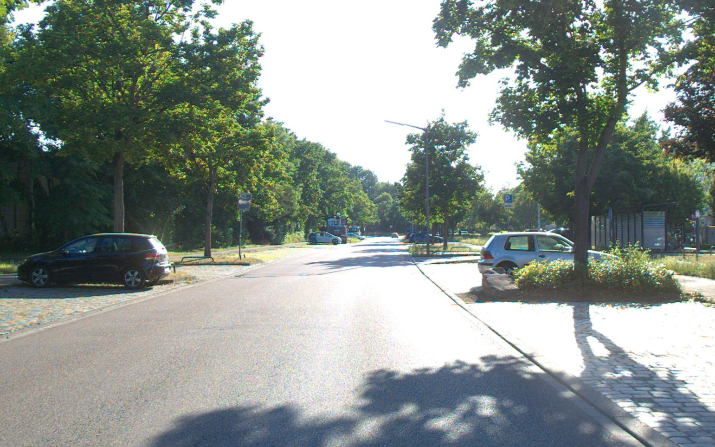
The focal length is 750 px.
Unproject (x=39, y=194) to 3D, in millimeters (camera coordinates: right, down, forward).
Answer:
(-18344, -1596, 43509)

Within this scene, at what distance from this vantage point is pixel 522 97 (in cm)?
1809

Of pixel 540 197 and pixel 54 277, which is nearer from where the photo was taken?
pixel 54 277

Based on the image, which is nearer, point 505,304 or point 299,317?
point 299,317

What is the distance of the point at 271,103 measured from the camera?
37657 millimetres

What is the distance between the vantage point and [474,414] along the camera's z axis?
21.2 feet

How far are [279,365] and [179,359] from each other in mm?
1362

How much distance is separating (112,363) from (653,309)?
10862mm

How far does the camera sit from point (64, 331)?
12.8m

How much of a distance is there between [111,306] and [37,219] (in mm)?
29229

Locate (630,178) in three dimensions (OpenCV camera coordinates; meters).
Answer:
(16.95, -2.67, 46.24)

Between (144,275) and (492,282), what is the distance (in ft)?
31.9

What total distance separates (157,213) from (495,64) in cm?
3259

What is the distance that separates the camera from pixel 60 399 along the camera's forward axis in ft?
23.7

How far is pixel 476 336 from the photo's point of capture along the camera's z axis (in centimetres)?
1140

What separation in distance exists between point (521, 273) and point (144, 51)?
542 inches

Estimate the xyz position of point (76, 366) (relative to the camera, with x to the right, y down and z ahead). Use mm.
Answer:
(-3369, 1629, 9038)

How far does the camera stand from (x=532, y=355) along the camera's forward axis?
31.0 ft

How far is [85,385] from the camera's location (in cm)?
780

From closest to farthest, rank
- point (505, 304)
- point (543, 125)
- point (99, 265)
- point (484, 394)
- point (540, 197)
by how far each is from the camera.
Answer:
point (484, 394) → point (505, 304) → point (543, 125) → point (99, 265) → point (540, 197)

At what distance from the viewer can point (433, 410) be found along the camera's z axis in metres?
6.53

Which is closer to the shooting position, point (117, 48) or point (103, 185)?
point (117, 48)

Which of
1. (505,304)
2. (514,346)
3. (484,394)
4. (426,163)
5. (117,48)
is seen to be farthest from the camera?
(426,163)
